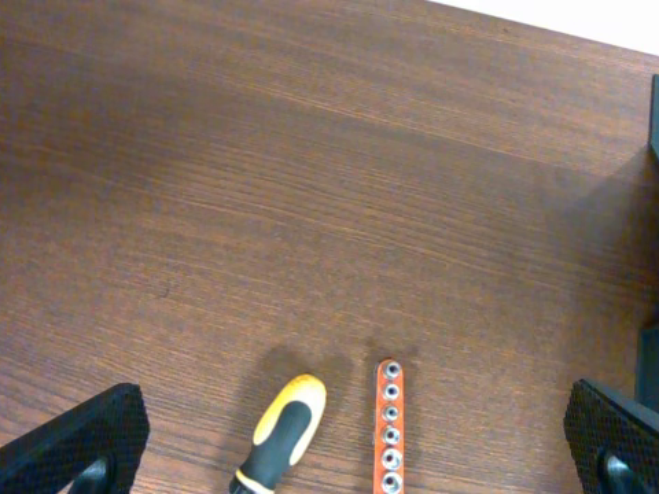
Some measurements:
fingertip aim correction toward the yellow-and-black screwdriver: left 1.6 inches and down 4.9 inches
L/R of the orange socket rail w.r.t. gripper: right
